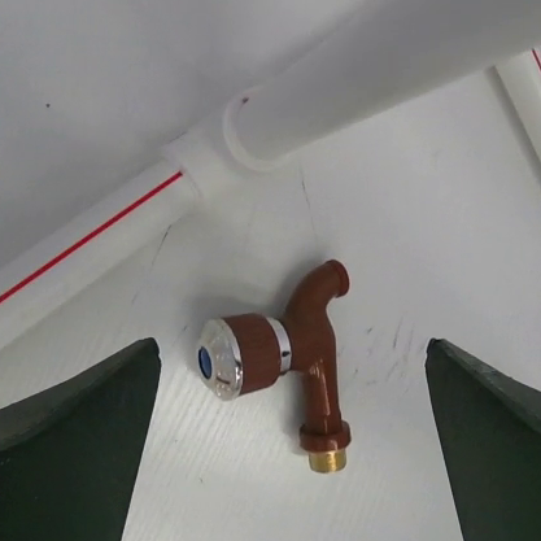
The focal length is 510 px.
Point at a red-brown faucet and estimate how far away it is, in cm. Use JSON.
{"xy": [247, 349], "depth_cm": 23.1}
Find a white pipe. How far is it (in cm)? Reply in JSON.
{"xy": [532, 95], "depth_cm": 31.8}
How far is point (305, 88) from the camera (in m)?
0.17
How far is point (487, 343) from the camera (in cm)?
33.9
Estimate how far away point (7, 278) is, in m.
0.20
